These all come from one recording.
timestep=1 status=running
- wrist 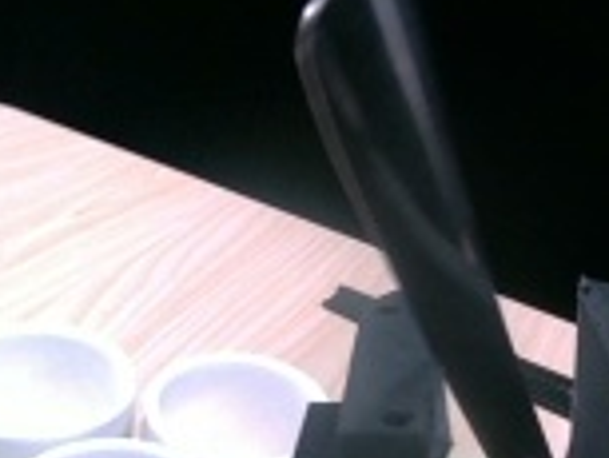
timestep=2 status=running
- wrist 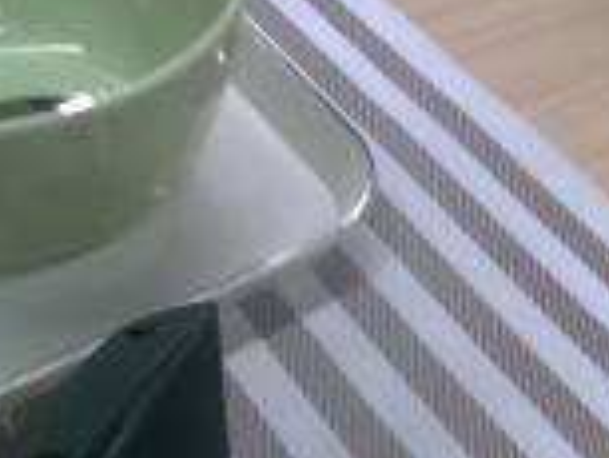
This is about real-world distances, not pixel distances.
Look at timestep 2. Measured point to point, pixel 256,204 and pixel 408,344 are 59 mm apart.
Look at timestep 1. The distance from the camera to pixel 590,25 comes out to 1077 mm.
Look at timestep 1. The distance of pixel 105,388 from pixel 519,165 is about 937 mm.
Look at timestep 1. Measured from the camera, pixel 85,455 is 266 mm away.
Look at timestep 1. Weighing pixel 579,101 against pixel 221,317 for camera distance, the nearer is pixel 221,317.
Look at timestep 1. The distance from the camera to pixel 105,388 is 307 mm.
